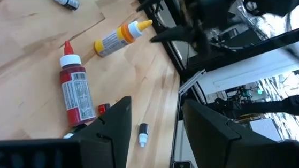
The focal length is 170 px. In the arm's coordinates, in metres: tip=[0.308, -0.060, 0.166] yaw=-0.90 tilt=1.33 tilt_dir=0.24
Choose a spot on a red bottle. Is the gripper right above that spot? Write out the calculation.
Red bottle: at (73, 91)
Spot straight below the gripper: (16, 149)
Error right in the image ≈ 0.021 m
Error up in the image ≈ 0.074 m
Image right, in the arm's axes = (cos(yaw), sin(yaw)) = (cos(-0.90), sin(-0.90)) = (0.622, -0.783)
Image up, in the arm's axes = (-sin(yaw), cos(yaw)) = (0.783, 0.622)
Move = error right × image right + error up × image up = 0.021 × (0.622, -0.783) + 0.074 × (0.783, 0.622) = (0.071, 0.030) m
New position = tip + move = (0.308, -0.060) + (0.071, 0.030) = (0.379, -0.030) m
Length of the move = √(0.071² + 0.030²) = 0.077 m
Lined up (within 0.02 m)? 0.077 ≥ 0.02, so no
